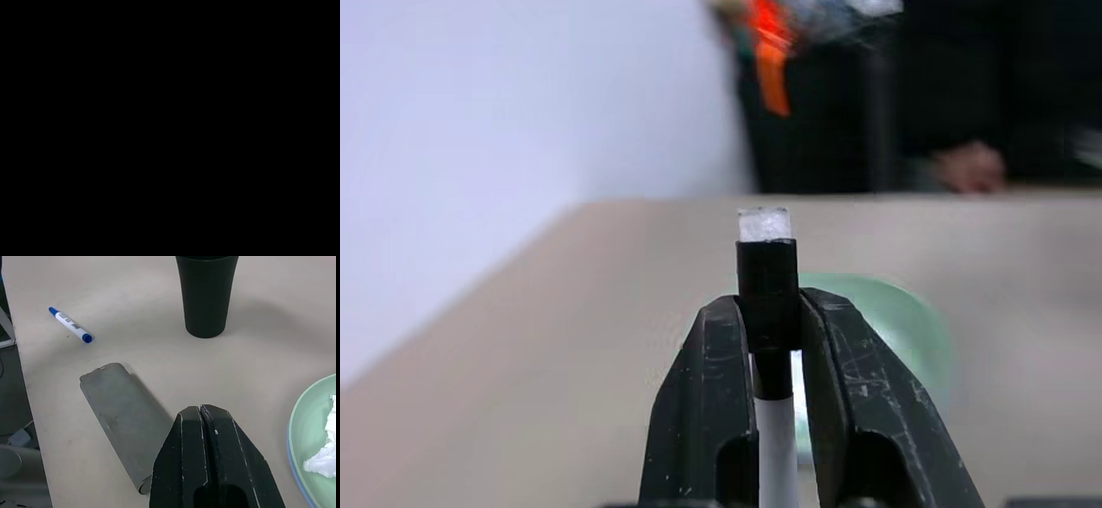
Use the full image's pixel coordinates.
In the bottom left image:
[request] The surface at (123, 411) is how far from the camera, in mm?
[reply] Approximately 274 mm.
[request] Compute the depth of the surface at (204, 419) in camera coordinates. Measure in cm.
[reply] 8.4 cm from the camera.
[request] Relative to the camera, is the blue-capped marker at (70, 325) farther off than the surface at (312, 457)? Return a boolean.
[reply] true
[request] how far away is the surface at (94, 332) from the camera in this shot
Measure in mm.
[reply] 407 mm or so.
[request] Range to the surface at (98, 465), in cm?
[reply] Roughly 25.7 cm from the viewpoint.
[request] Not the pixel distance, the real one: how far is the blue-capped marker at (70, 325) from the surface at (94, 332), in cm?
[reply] approx 4.1 cm
